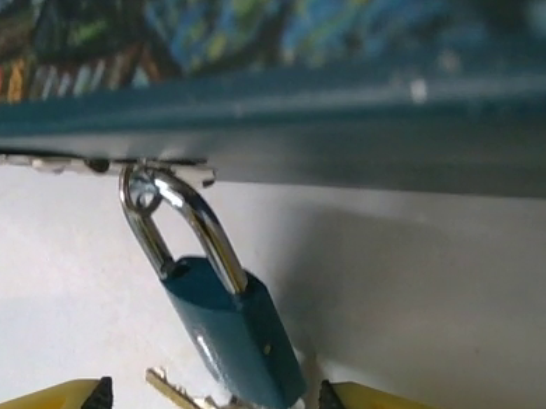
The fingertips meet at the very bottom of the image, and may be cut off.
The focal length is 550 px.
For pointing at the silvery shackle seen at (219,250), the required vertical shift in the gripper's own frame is up.
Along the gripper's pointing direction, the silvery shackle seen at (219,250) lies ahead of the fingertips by 0.4 in.
